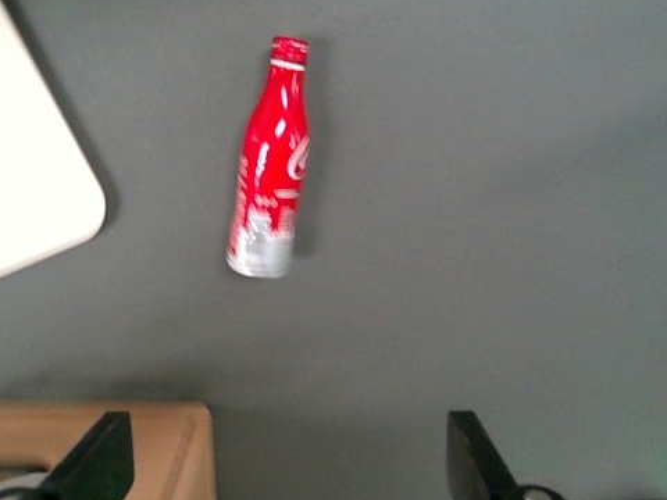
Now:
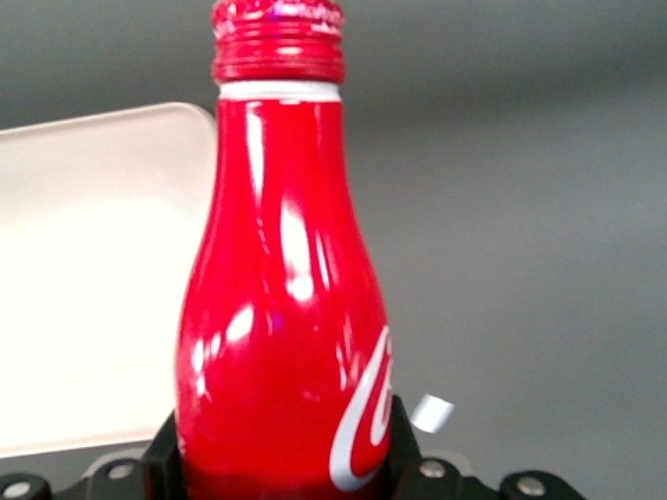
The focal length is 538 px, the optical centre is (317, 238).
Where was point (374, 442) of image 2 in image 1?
moved
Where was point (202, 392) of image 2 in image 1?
moved
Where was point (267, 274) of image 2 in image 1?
moved
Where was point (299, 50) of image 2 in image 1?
moved
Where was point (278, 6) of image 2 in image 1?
moved
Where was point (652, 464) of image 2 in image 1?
[464, 166]
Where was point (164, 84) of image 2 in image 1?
out of view
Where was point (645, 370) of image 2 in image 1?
[441, 79]
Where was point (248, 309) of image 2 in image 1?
moved
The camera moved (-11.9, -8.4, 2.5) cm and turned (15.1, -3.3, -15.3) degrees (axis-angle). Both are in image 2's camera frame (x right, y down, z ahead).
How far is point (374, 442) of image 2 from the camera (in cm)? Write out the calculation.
Same point in image 1: it moved, so can't triangulate
Depth by eye ≈ 11.6 cm
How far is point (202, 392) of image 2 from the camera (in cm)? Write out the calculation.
Same point in image 1: it moved, so can't triangulate
Depth by eye ≈ 11.2 cm
